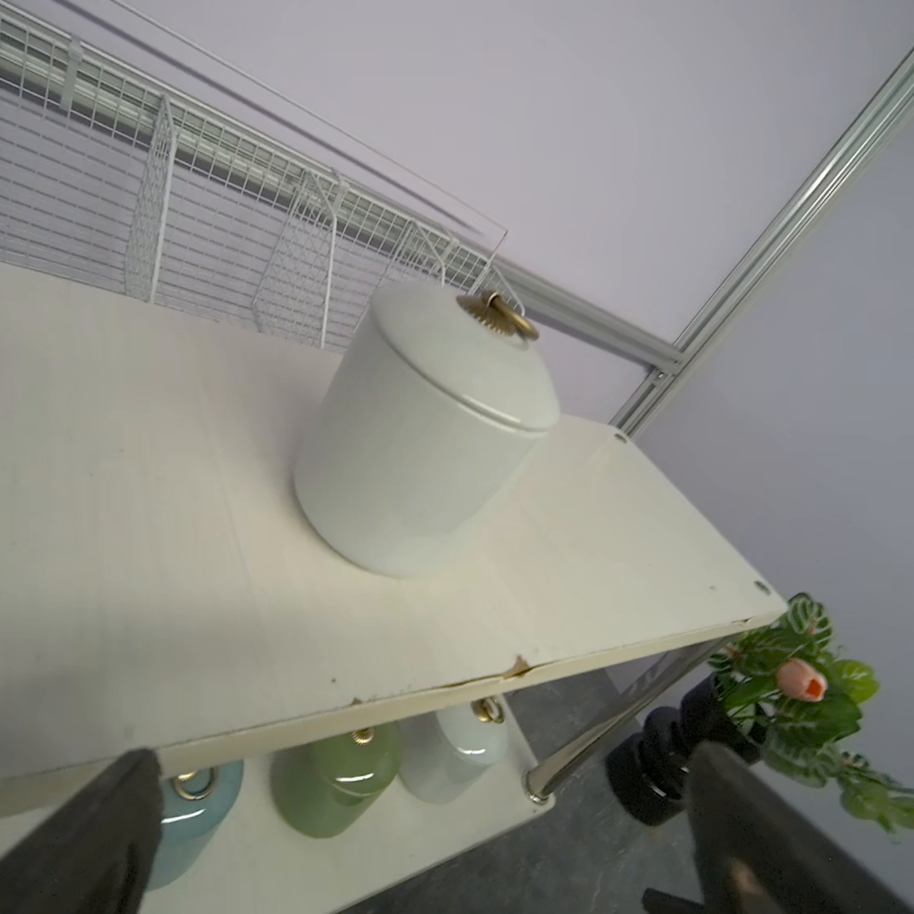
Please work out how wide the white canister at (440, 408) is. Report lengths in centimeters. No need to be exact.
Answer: Width-wise, the white canister at (440, 408) comes in at 7 centimeters.
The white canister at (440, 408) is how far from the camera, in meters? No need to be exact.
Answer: The white canister at (440, 408) lies at roughly 0.16 meters from the camera.
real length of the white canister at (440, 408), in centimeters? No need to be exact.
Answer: Physically, the white canister at (440, 408) is about 10 centimeters in length.
